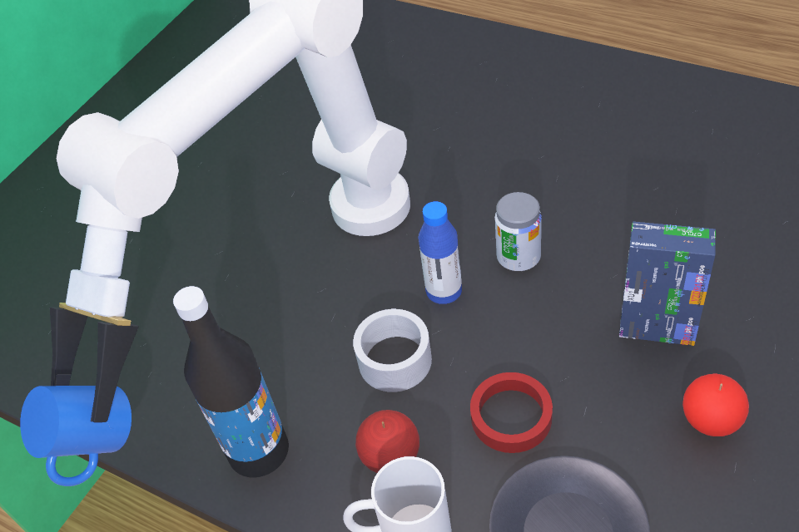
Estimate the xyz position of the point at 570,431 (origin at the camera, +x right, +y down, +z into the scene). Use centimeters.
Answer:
(20.4, 19.7, 109.7)

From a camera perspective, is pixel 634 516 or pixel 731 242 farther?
pixel 731 242

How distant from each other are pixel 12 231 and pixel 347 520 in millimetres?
772

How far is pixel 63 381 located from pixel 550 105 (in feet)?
2.780

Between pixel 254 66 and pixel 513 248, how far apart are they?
418 mm

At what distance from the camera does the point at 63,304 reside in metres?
1.055

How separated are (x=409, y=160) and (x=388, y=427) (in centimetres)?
51.6

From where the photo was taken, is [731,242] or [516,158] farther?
[516,158]

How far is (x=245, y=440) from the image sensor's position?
103.7 cm

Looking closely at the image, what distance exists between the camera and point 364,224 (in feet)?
4.299

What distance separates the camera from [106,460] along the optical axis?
114.1 centimetres

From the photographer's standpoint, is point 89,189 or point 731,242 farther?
point 731,242

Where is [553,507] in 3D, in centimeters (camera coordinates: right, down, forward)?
(17.2, 27.1, 103.3)

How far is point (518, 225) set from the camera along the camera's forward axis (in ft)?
3.899

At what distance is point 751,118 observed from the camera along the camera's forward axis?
1.405 m

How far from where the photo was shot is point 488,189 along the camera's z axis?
1368 millimetres

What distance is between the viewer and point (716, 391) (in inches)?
40.73
